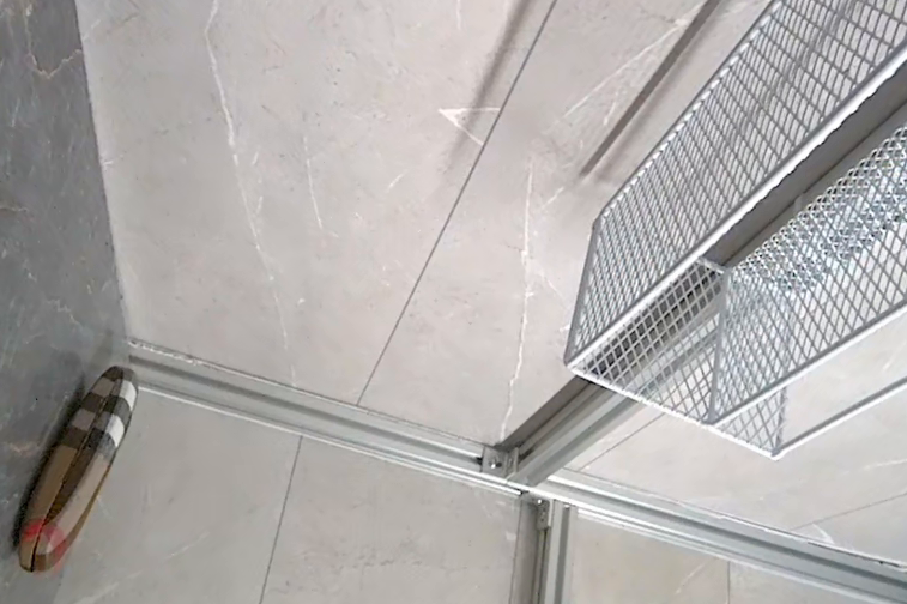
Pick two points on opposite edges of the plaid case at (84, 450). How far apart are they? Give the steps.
True span ≈ 15.4 cm
Opposite edges: (28, 571), (123, 366)
Apparent span = √((123 − 28)² + (571 − 366)²) = 226 px
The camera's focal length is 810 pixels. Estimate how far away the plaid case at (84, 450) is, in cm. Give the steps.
Depth = focal length × true span ÷ apparent span = 810 × 15.4 ÷ 226 = 55.2 cm
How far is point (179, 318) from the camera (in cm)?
75.4
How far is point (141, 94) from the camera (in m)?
0.49
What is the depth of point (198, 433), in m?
0.84
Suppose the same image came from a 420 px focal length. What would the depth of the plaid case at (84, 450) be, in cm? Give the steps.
Depth = focal length × true span ÷ apparent span = 420 × 15.4 ÷ 226 = 28.6 cm
